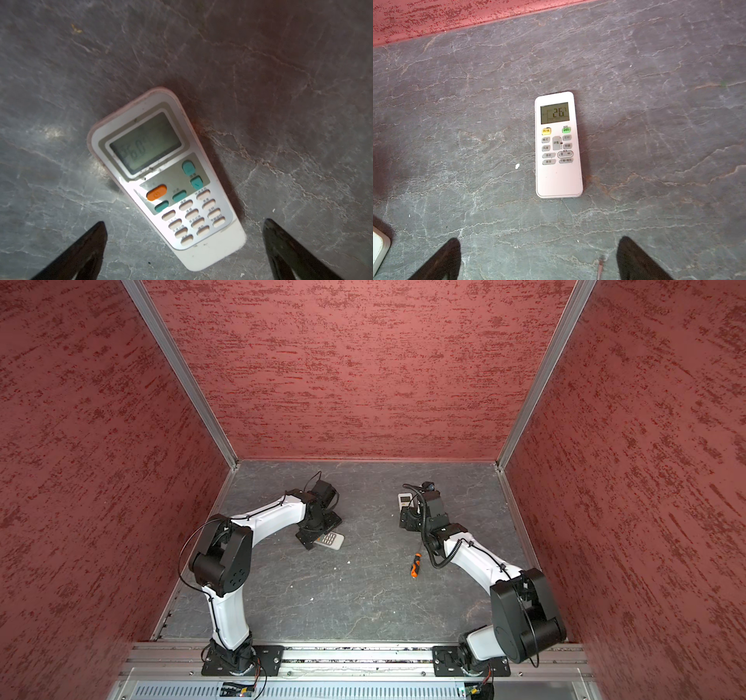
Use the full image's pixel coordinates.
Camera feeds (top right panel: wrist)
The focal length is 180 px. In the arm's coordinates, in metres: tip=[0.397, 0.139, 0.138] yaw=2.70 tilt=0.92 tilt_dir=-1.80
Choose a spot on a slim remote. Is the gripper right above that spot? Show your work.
Slim remote: at (557, 147)
Going straight down, the gripper lands at: (565, 240)
Gap right in the image ≈ 0.001 m
Gap up in the image ≈ 0.097 m
Image right, in the arm's axes = (cos(yaw), sin(yaw)) = (cos(2.70), sin(2.70)) = (-0.904, 0.427)
Image up, in the arm's axes = (-sin(yaw), cos(yaw)) = (-0.427, -0.904)
Move = gap right * image right + gap up * image up = 0.001 * (-0.904, 0.427) + 0.097 * (-0.427, -0.904) = (-0.042, -0.087) m
Target = tip + move = (0.397, 0.139) + (-0.042, -0.087) = (0.355, 0.052) m
Distance to move = sqrt((-0.042)^2 + (-0.087)^2) = 0.097 m
Lined up (within 0.02 m)? 0.097 >= 0.02, so no
